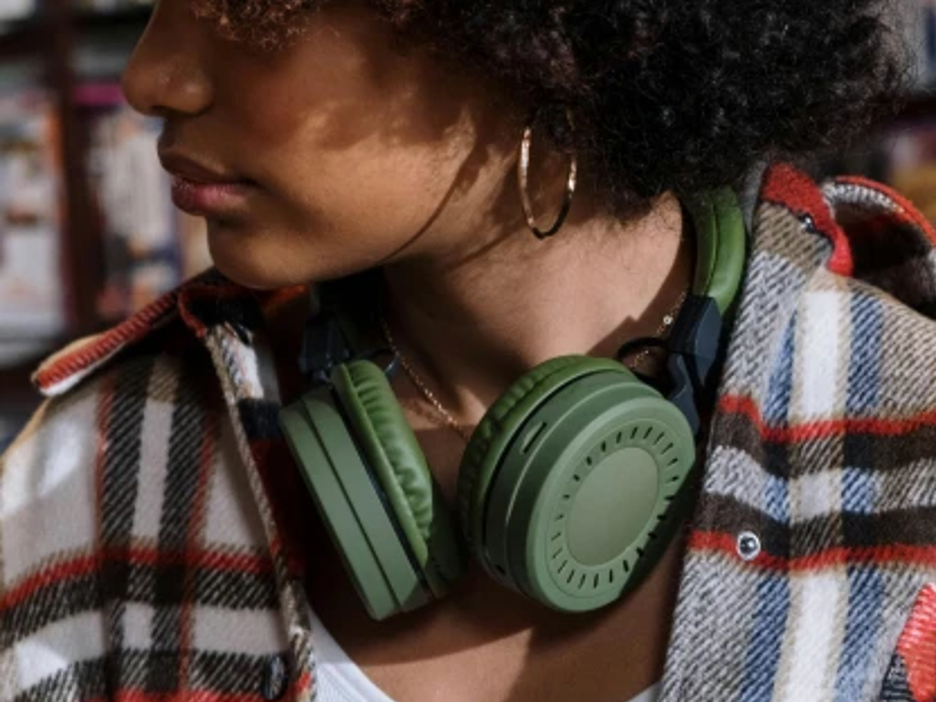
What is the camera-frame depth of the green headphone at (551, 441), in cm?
95.9
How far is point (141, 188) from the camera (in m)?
2.55
